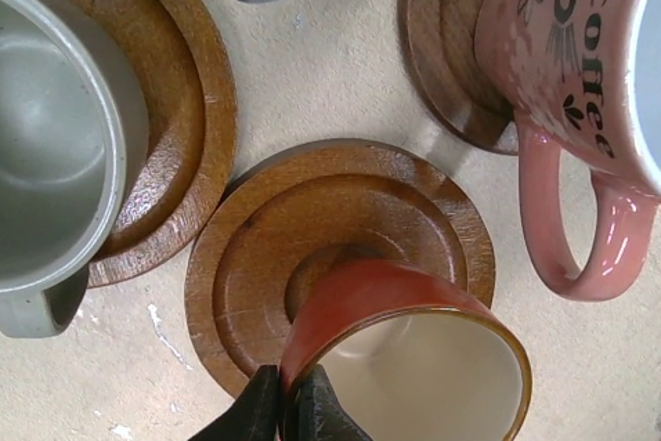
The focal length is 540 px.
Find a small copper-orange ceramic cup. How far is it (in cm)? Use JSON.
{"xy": [427, 371], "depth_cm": 16.5}
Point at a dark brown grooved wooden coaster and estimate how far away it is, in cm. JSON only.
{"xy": [329, 203], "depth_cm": 17.4}
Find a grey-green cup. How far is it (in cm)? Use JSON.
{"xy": [13, 125], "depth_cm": 15.0}
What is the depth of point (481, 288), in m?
0.19
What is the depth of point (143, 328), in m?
0.19
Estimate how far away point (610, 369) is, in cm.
23.5
